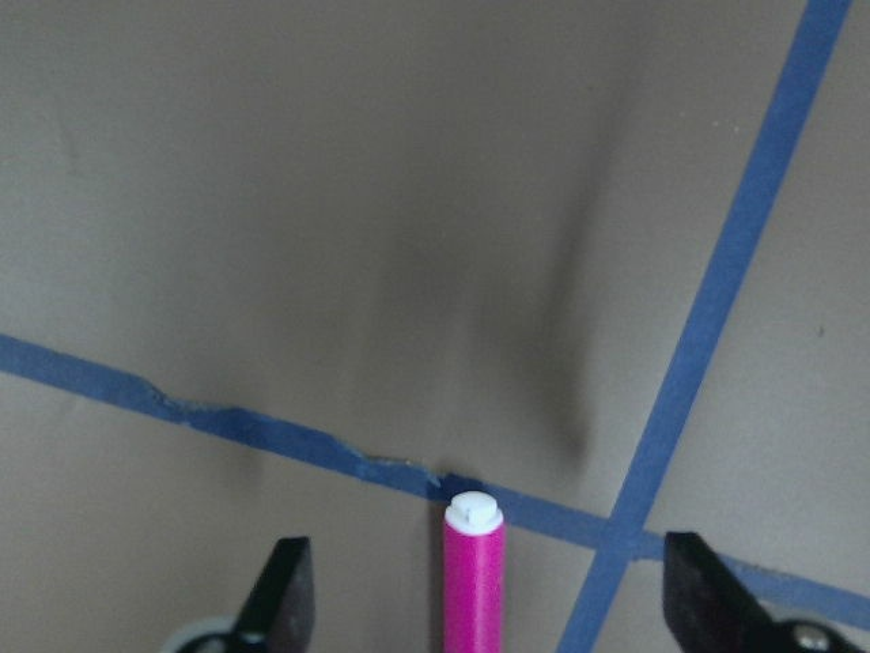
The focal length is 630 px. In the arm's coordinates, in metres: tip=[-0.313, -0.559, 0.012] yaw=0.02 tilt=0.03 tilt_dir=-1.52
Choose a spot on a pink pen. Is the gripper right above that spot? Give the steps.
Pink pen: at (473, 578)
Going straight down, the gripper lands at: (483, 548)
Error right in the picture ≈ -0.002 m
Error up in the picture ≈ -0.010 m
Picture right, in the arm's axes = (cos(yaw), sin(yaw)) = (cos(0.02), sin(0.02)) = (1.000, 0.020)
Picture up, in the arm's axes = (-sin(yaw), cos(yaw)) = (-0.020, 1.000)
Move = error right × picture right + error up × picture up = -0.002 × (1.000, 0.020) + (-0.010) × (-0.020, 1.000) = (-0.002, -0.010) m
New position = tip + move = (-0.313, -0.559) + (-0.002, -0.010) = (-0.315, -0.569) m
Distance to move = √((-0.002)² + (-0.010)²) = 0.010 m
Lined up (within 0.02 m)? 0.010 < 0.02, so yes
